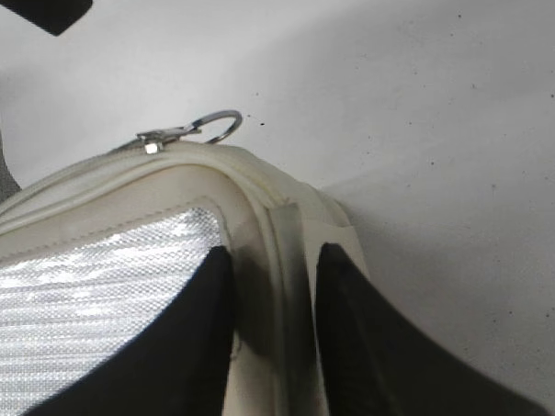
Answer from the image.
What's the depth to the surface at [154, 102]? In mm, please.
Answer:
260
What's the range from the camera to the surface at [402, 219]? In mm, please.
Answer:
199
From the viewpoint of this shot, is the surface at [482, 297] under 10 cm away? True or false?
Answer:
False
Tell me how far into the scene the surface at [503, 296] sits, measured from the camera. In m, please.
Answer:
0.182
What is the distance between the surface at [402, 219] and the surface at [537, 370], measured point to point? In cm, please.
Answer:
7.7
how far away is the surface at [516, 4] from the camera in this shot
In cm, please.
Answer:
18.4
